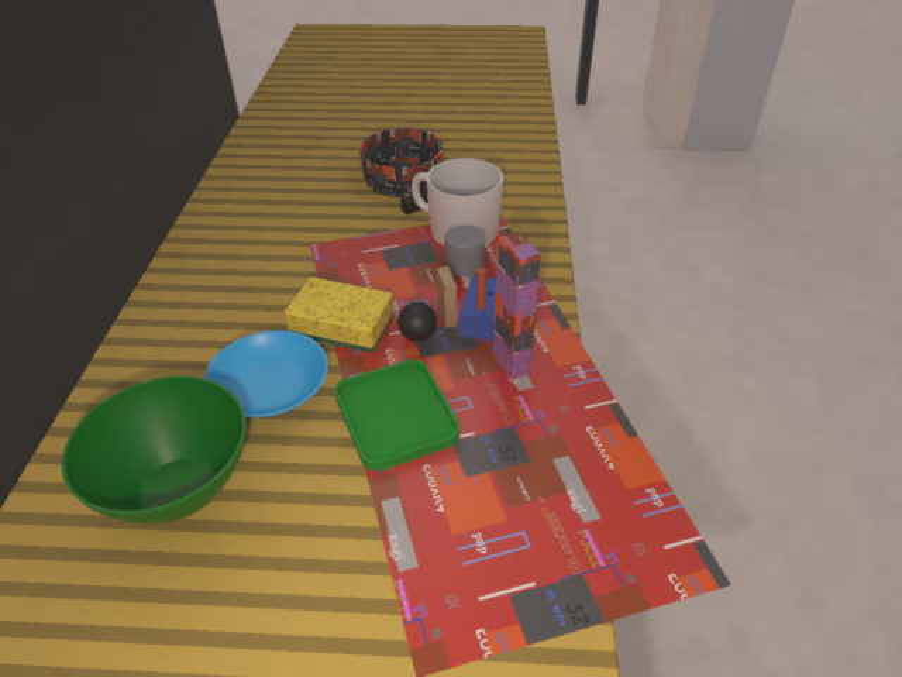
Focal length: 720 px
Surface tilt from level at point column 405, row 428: 0 deg
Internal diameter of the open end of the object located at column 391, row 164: 11.0 cm
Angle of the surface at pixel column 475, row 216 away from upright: 2 deg
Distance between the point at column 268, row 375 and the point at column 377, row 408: 12.3 cm
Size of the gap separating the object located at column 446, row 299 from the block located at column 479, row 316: 0.7 cm
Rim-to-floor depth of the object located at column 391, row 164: 4.3 cm
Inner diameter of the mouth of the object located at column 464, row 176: 8.8 cm
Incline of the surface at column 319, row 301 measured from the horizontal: 0 deg
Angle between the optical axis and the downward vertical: 48 deg
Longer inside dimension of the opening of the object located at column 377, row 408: 10.6 cm
